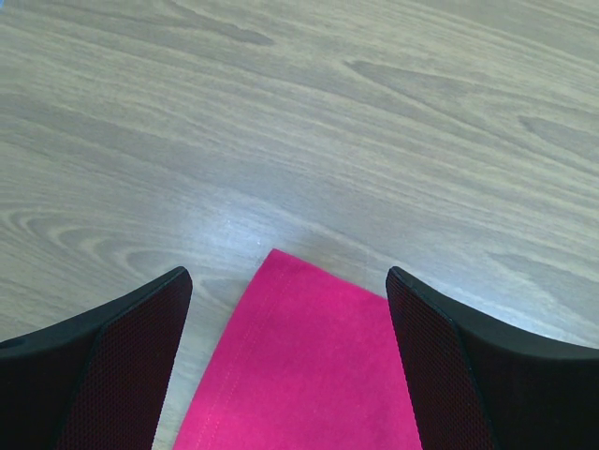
is the spot at pixel 575,243 closer than 0.098 metres to the camera
Write 1 for yes and 0 for no. -> 0
How far is the spot at pixel 173,251 from where the picture was taken? -> 0.229 metres
What's the range from the camera to the spot at pixel 98,384? -> 0.083 metres
How far is the spot at pixel 247,25 from the spot at pixel 173,251? -> 0.158 metres
